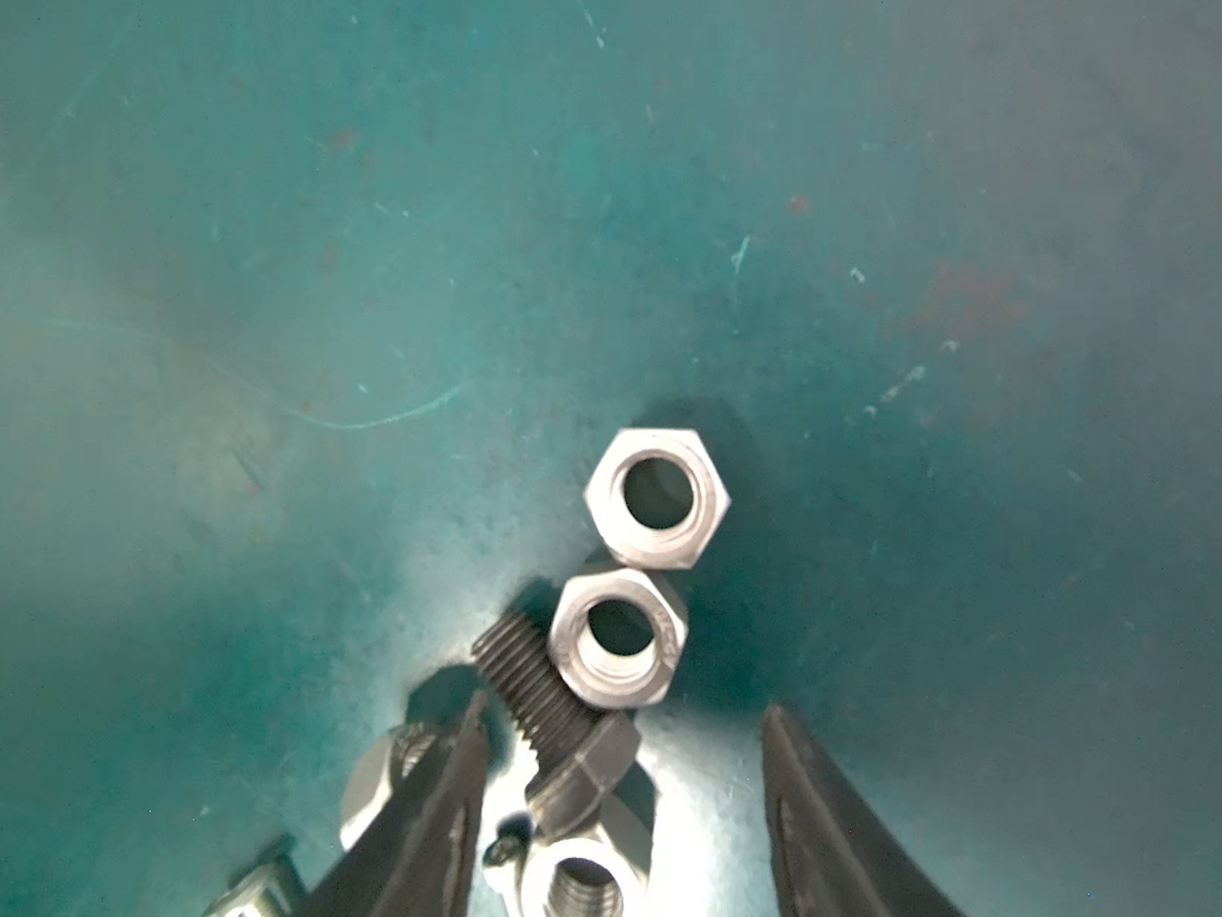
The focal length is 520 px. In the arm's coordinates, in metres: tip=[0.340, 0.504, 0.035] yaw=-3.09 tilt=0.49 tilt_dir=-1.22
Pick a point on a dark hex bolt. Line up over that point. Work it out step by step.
Dark hex bolt: pixel (538, 698)
Where the gripper would land: (607, 737)
Gap right in the picture ≈ -0.014 m
Gap up in the picture ≈ 0.006 m
Picture right, in the arm's axes = (cos(yaw), sin(yaw)) = (cos(-3.09), sin(-3.09)) = (-0.999, -0.052)
Picture up, in the arm's axes = (-sin(yaw), cos(yaw)) = (0.052, -0.999)
Move = gap right × picture right + gap up × picture up = -0.014 × (-0.999, -0.052) + 0.006 × (0.052, -0.999) = (0.014, -0.005) m
Target = tip + move = (0.340, 0.504) + (0.014, -0.005) = (0.354, 0.499) m
Length of the move = √(0.014² + (-0.005)²) = 0.015 m
Lined up already (within 0.02 m)? 0.015 < 0.02, so yes
